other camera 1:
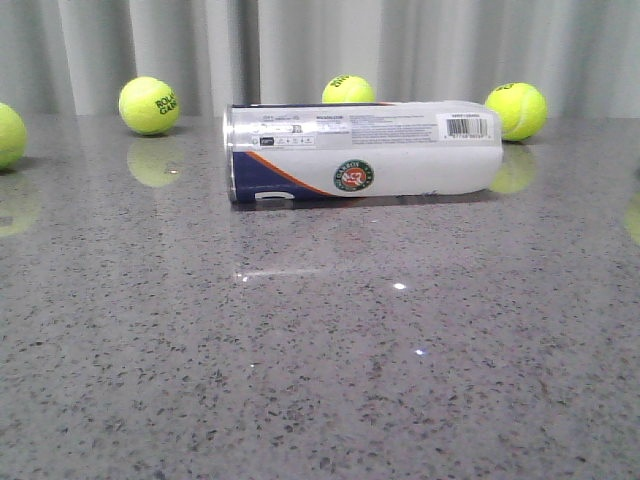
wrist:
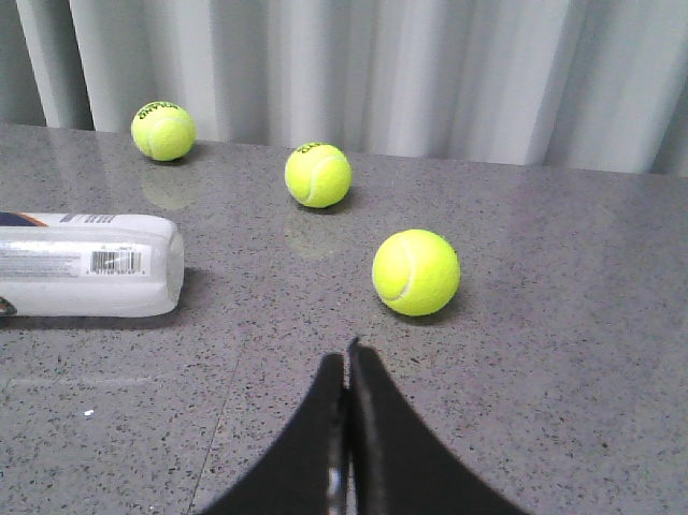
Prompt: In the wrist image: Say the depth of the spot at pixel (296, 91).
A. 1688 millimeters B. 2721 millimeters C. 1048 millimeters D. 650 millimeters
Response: D

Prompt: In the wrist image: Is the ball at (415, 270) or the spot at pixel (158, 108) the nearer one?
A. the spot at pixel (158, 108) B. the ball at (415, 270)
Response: B

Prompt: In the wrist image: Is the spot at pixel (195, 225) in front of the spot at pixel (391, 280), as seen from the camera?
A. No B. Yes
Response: A

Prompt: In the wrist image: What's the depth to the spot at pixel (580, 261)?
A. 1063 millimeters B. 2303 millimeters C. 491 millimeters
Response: C

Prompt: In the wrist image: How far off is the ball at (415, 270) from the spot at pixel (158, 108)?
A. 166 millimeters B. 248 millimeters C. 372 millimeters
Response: C

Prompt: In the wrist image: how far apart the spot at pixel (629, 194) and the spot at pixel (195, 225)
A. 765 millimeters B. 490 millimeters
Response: B

